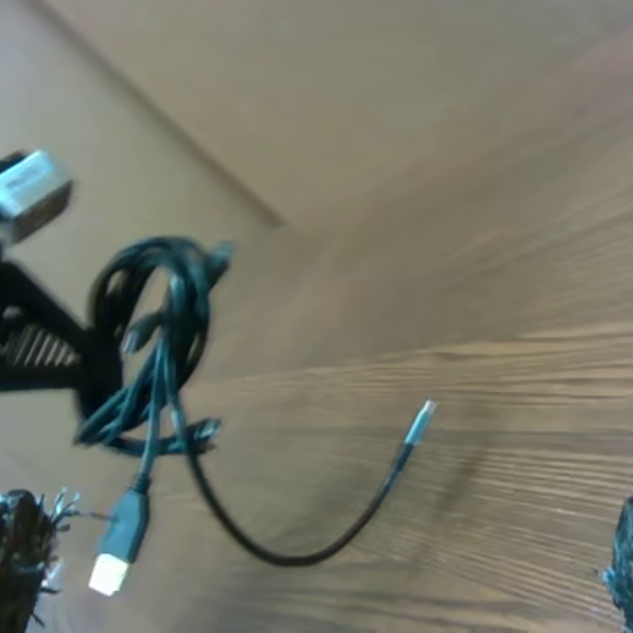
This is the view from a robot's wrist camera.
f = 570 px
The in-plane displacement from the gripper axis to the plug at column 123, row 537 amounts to 9.0 centimetres left and 11.2 centimetres down.
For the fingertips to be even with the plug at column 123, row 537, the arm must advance 10.4 centimetres.
